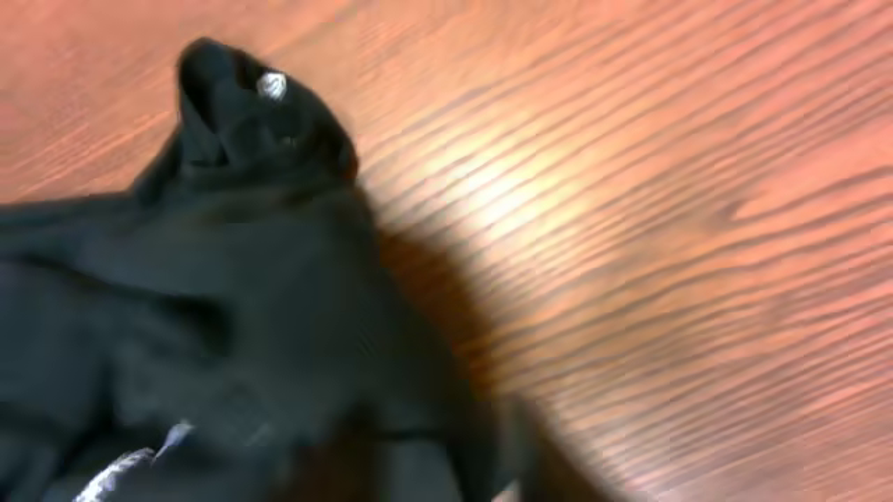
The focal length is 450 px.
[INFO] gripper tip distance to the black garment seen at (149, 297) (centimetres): 23
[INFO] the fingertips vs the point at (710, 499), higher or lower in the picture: higher
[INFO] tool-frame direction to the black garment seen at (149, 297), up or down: down
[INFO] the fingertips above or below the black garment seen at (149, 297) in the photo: below
